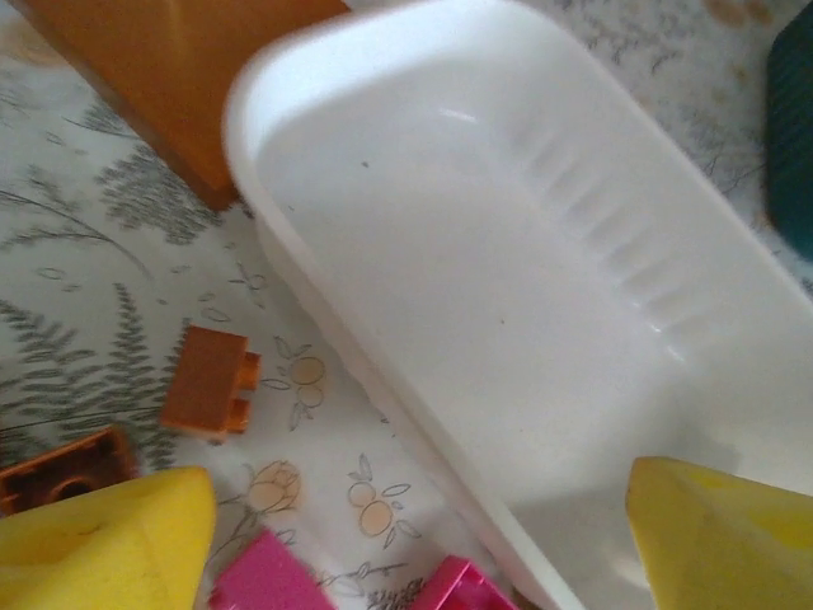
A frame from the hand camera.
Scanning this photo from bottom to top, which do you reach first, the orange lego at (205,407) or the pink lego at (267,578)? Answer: the pink lego
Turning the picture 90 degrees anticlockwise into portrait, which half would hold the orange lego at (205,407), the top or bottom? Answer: bottom
